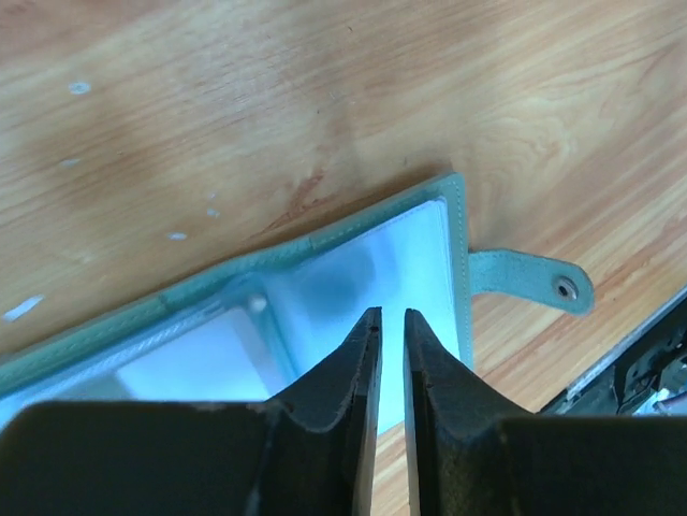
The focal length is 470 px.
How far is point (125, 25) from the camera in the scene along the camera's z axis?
0.344 feet

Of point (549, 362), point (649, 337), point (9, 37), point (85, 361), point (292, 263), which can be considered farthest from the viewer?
point (649, 337)

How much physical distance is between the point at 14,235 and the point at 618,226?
0.254m

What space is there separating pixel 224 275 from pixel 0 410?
60 millimetres

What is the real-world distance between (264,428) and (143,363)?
10.9 centimetres

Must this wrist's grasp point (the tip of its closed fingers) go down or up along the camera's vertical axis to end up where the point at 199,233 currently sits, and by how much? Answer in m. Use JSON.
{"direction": "up", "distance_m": 0.026}

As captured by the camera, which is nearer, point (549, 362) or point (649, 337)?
point (549, 362)

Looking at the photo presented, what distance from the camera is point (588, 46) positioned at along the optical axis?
170mm

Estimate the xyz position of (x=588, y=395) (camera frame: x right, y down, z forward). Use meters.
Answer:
(0.169, 0.095, 0.301)

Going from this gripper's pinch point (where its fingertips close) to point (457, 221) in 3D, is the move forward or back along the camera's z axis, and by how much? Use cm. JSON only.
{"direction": "forward", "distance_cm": 1.9}

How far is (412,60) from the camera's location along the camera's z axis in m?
0.139

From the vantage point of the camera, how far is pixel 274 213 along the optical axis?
5.47 inches

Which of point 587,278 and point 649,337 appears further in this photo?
point 649,337

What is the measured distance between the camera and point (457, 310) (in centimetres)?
18.4

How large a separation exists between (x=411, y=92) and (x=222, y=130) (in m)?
0.059

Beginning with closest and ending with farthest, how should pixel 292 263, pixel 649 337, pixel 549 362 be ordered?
1. pixel 292 263
2. pixel 549 362
3. pixel 649 337

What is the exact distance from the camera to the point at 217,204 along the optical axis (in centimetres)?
13.0

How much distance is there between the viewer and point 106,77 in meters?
0.107

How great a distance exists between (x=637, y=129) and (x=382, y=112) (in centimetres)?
14.5

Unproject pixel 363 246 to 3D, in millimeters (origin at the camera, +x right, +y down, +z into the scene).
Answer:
(7, -4, 150)

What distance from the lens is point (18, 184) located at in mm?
108

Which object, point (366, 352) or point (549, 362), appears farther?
point (549, 362)

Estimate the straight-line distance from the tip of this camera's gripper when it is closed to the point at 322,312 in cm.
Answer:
2.3

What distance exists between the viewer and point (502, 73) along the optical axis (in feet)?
0.514

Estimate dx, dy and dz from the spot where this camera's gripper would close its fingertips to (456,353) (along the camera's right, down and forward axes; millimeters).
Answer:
(34, 22, 49)

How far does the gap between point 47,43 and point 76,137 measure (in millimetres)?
19

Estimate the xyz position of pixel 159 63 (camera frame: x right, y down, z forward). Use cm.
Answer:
(-4.1, -4.4, 11.1)
